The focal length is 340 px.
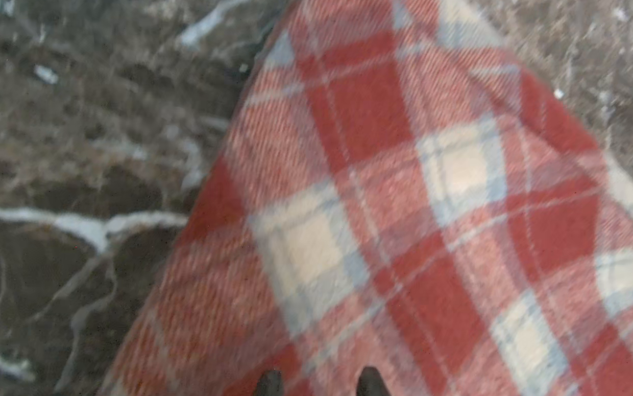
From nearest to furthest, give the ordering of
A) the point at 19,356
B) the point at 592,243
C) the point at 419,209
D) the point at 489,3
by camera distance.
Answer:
the point at 19,356, the point at 419,209, the point at 592,243, the point at 489,3

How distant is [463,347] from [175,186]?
0.448 feet

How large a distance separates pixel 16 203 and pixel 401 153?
0.146 m

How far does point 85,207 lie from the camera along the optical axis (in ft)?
0.413

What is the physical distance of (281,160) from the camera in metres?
0.133

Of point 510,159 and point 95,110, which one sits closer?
point 95,110

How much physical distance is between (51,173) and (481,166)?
178 millimetres

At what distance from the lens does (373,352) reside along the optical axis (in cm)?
13.2

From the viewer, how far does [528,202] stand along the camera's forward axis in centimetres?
17.5

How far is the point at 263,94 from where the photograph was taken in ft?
0.439

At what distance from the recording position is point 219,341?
4.55 inches

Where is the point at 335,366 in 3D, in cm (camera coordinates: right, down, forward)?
(0.7, 5.7, 12.4)

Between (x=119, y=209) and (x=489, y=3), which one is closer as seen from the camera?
(x=119, y=209)

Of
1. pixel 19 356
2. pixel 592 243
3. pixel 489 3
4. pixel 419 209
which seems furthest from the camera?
pixel 489 3

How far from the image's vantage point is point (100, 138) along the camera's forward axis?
130 millimetres

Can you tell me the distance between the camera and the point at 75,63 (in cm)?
13.0

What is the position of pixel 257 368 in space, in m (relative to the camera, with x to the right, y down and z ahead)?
(-0.020, 0.054, 0.117)

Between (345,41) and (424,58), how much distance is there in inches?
1.48

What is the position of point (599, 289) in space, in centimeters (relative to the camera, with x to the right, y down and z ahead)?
(15.7, 4.8, 18.9)

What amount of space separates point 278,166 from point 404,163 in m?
0.057

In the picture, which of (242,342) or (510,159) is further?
(510,159)

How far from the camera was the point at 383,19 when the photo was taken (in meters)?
0.149

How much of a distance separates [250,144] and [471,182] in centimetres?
10.4
